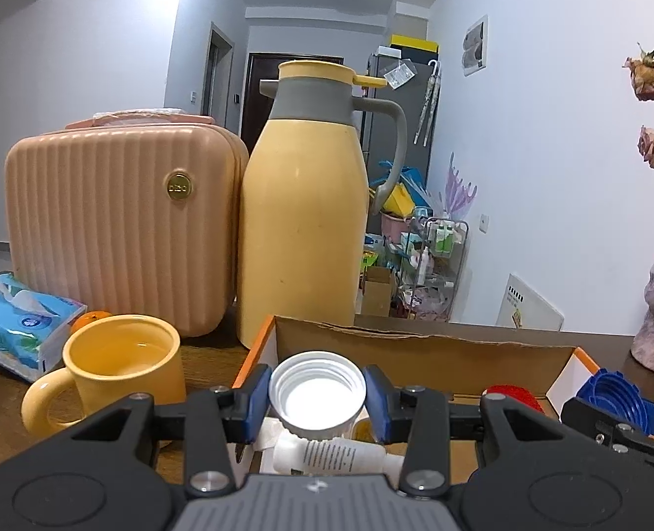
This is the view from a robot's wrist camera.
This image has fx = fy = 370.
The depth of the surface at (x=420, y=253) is 198.8 centimeters.
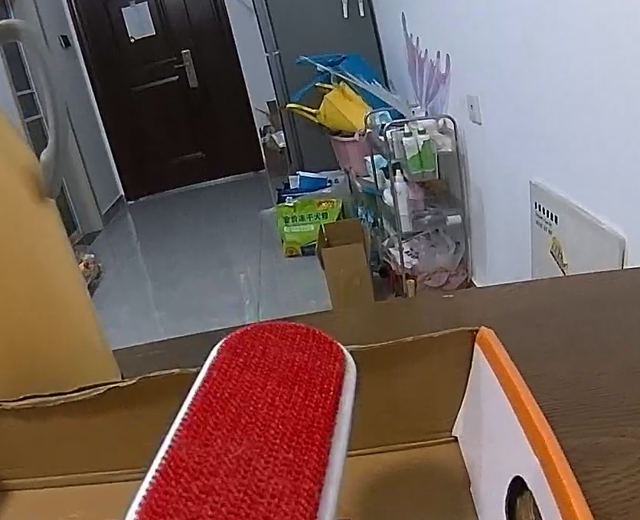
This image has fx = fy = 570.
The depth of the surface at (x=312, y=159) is 288.3 centimeters.
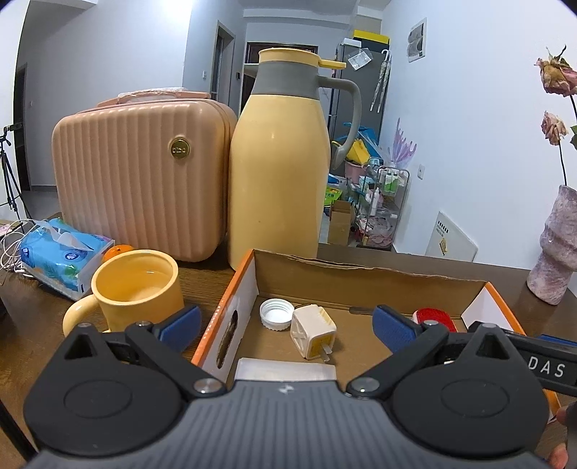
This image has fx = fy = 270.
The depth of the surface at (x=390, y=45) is 214.6 centimeters.
